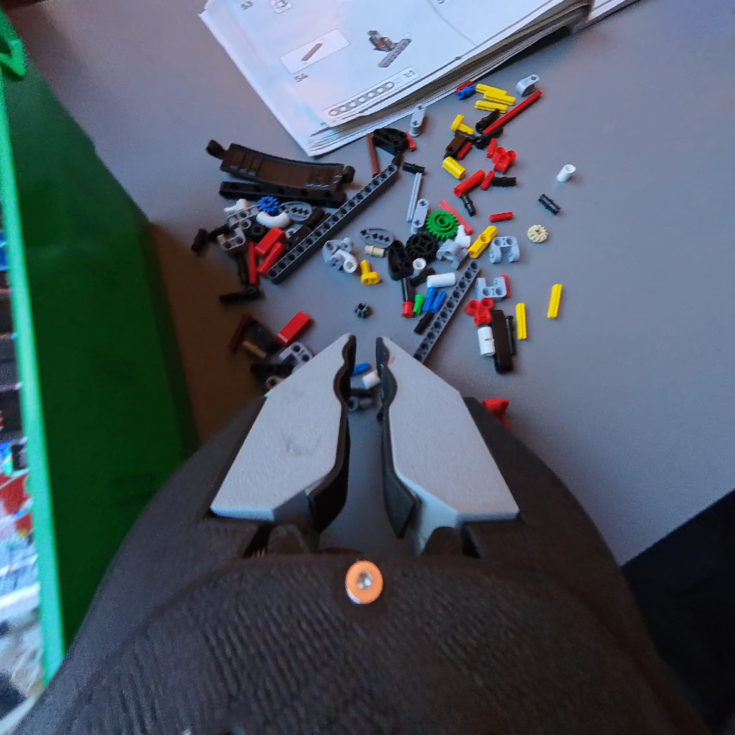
Q: Which sits closer to the camera, the grey counter seen at (596, 378) or the point at (294, 129), in this frame?
A: The grey counter seen at (596, 378).
Q: I wonder if the point at (513, 319) is further away from the camera than the point at (46, 3). Answer yes or no.
A: No.
Q: Tell me the distance between the point at (580, 729) and the grey counter seen at (596, 378). Give it in centimeters.
A: 18.8 centimetres.
